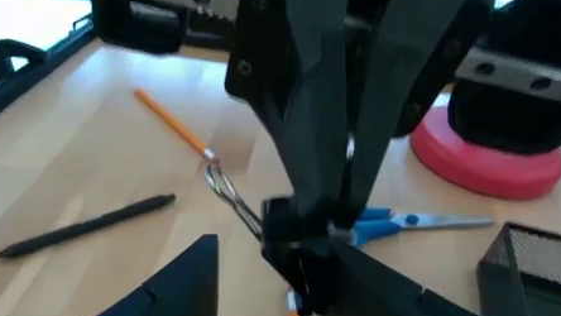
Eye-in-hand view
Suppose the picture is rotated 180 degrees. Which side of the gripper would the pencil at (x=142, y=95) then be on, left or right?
Right
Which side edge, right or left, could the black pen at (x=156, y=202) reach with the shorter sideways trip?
Left
